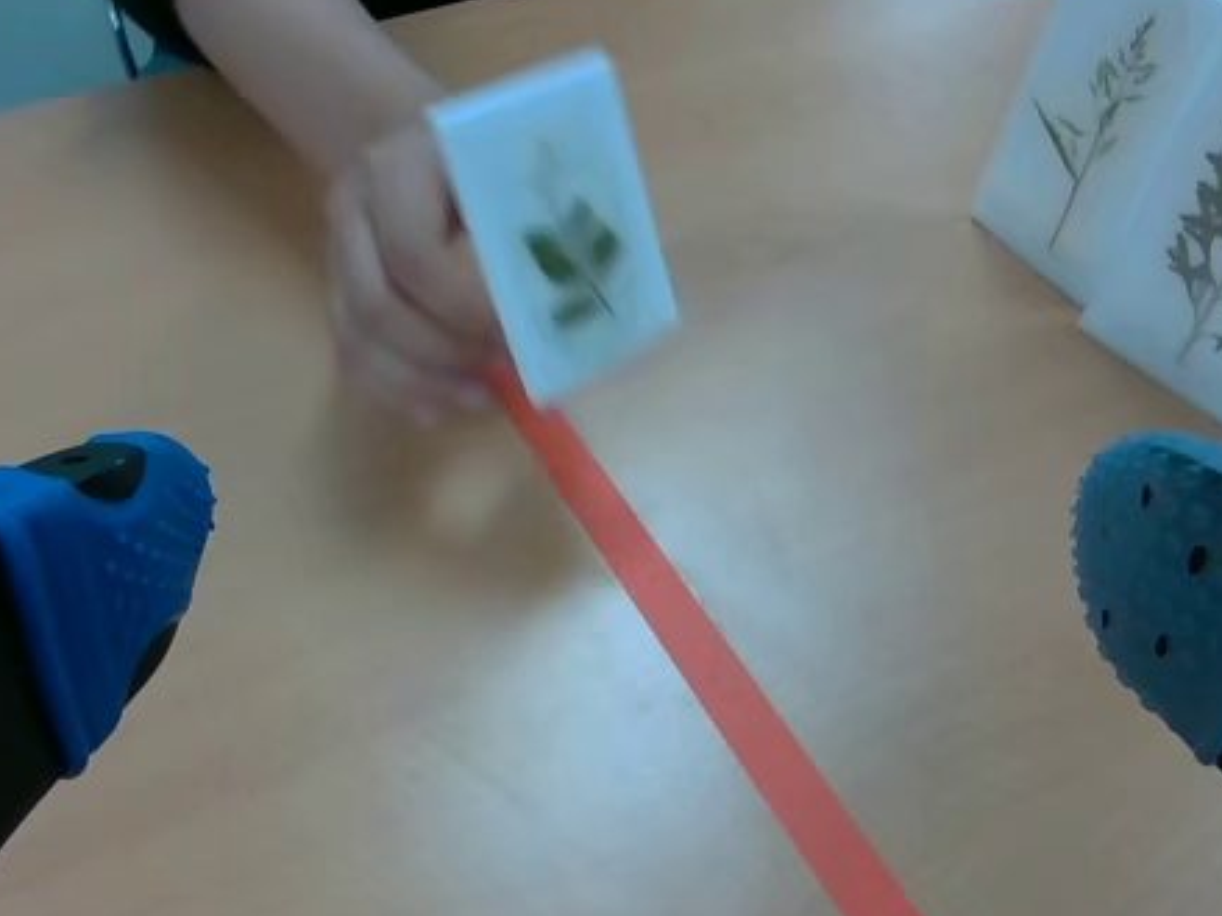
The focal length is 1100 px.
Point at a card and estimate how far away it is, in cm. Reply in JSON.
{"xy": [538, 146], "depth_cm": 31.7}
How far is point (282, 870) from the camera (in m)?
0.317
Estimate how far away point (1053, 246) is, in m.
0.485
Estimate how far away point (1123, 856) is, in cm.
32.0
